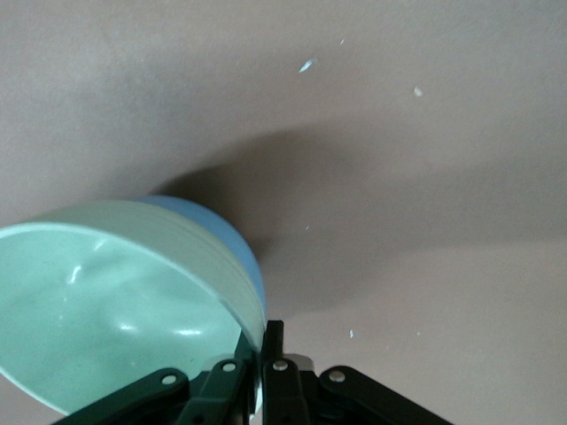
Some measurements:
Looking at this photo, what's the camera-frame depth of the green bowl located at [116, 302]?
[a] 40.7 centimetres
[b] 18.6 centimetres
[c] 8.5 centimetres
[b]

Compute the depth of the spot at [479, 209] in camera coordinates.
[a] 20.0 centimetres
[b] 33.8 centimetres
[a]

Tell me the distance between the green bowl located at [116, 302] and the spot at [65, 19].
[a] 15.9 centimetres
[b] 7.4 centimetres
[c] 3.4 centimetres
[a]

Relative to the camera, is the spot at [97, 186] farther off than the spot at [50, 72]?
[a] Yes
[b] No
[a]

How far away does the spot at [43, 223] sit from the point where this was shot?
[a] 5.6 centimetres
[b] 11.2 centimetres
[b]

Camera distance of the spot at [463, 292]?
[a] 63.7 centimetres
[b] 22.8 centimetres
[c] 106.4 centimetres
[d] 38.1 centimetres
[b]

